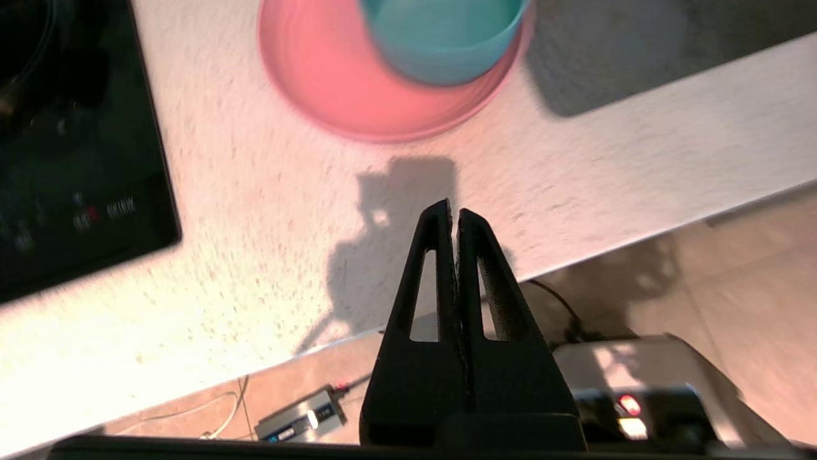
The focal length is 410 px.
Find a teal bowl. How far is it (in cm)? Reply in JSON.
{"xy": [441, 39], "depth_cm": 31.2}
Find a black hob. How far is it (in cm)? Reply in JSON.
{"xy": [86, 195], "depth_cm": 31.4}
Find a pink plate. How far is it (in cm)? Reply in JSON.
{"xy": [327, 71], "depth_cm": 31.2}
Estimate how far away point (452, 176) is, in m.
0.295
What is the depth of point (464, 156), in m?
0.296
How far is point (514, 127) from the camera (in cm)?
29.6
